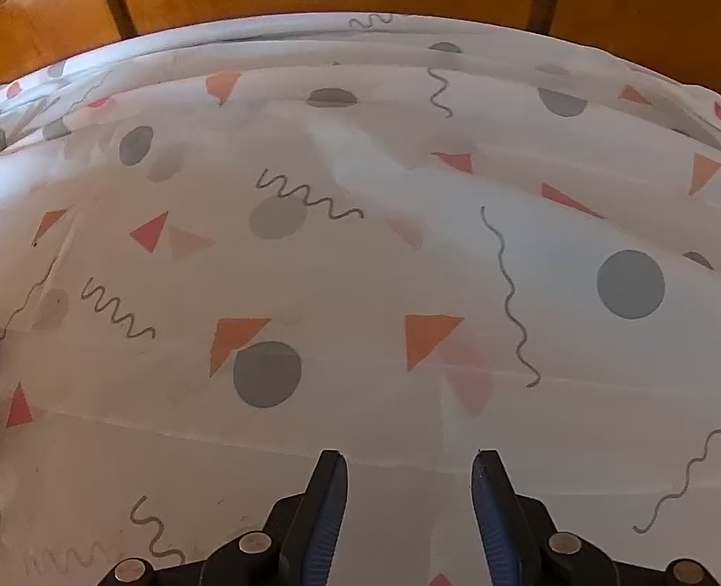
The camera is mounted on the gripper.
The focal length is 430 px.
**What's the depth to the surface at x=465, y=120? (in metres)**
About 0.225 meters

**Determine the distance from the surface at x=465, y=120 to the surface at x=453, y=264. (in metres)**
About 0.093 meters

**Estimate how far the surface at x=415, y=526 lies from the surface at x=208, y=435 in the physical scene. (in metres)**
About 0.092 meters

